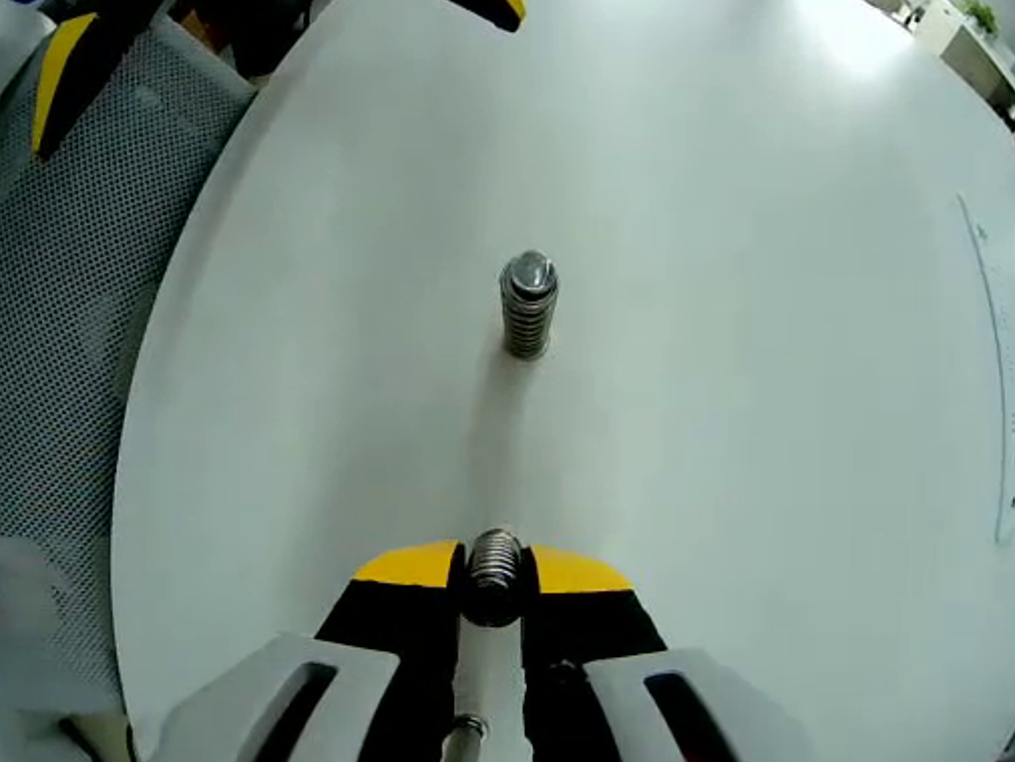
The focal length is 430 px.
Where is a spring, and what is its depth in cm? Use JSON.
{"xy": [527, 302], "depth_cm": 11.0}
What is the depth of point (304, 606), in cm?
13.7
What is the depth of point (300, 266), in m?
0.178
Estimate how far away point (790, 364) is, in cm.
15.1
